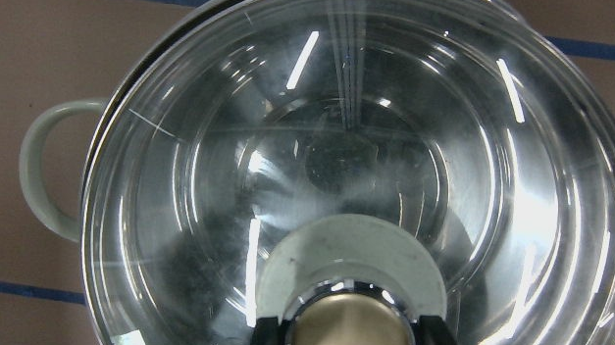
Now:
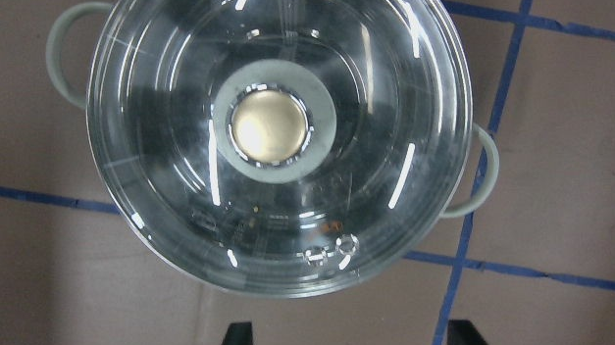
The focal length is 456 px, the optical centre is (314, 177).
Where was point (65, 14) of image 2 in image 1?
[42, 120]
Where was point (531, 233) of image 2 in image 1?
out of view
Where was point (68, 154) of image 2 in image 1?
[77, 245]
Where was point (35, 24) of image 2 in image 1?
[28, 91]
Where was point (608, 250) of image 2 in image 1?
out of view
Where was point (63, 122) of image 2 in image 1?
[69, 207]
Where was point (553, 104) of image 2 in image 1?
out of view
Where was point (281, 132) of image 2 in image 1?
out of view
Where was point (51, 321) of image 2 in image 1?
out of view
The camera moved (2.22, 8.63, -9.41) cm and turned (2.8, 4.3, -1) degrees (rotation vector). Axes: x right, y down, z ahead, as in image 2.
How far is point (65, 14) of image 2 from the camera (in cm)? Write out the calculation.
Same point in image 1: (42, 120)
Lens distortion: small
Corrected for the turn = (42, 120) rotated by (-2.8, -4.3, 1) degrees = (-4, 135)
Shift in y = 135 - 14 = 121 px
Pixels from centre = 135 - 177 = -42 px
Depth = (focal length * move down - pixels from centre * move ahead) / shift = (456 * 8.63 - (-42) * (-9.41)) / 121 = (3935.28 - 395.22) / 121 = 3540.06 / 121 = 29.3 cm
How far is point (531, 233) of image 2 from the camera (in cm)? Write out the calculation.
Same point in image 1: out of view, so can't triangulate
Depth: about 44.2 cm
